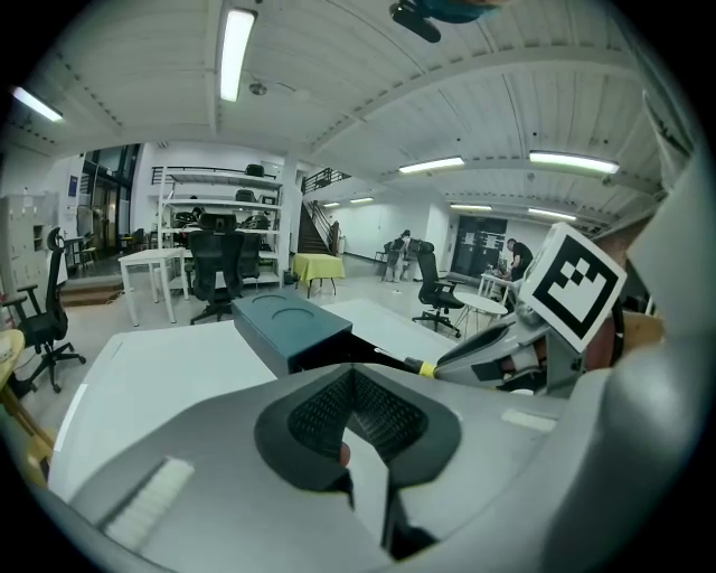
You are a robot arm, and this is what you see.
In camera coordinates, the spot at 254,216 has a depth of 248 cm.
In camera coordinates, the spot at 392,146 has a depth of 258 cm.
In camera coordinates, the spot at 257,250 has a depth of 202 cm.
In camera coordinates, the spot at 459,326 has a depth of 226 cm.
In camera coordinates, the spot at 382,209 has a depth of 541 cm.
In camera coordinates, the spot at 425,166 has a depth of 240 cm.
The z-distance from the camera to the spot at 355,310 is 55 cm.
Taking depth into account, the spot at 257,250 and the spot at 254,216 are 92 cm apart.
